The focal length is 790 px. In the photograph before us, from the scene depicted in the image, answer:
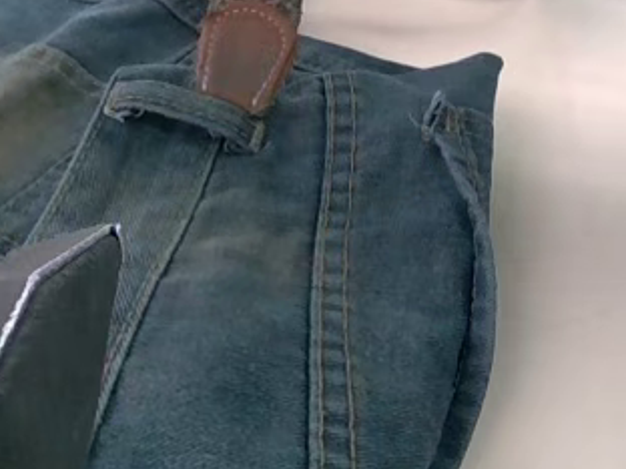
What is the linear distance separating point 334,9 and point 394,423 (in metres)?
0.231

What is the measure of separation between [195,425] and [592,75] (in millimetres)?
239

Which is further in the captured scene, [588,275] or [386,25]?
[386,25]

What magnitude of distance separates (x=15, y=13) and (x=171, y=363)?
0.221 m

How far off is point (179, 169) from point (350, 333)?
8.6 centimetres

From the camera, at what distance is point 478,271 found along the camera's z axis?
8.65 inches

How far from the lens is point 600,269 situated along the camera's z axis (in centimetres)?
24.9

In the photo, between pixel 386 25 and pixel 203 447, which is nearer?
pixel 203 447

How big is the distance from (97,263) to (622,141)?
0.251 metres

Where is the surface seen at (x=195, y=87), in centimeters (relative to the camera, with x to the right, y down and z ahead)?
(-4.0, -5.0, 26.5)

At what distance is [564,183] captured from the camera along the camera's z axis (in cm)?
27.8

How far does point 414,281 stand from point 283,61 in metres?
0.095

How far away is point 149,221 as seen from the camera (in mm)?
232

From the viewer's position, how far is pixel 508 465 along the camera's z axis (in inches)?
7.85

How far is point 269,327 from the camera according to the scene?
19.9 cm

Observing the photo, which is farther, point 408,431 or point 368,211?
point 368,211

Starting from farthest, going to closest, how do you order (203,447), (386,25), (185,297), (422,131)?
(386,25), (422,131), (185,297), (203,447)

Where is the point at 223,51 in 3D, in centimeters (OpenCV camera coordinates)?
(-3.0, -6.2, 26.4)

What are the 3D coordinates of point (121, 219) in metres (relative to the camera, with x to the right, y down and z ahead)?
(-0.056, -0.005, 0.233)

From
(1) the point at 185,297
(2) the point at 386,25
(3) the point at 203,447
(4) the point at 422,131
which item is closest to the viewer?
(3) the point at 203,447

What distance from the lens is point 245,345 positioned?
0.634 feet

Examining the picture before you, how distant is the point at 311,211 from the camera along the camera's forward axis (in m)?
0.236

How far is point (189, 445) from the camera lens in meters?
0.168
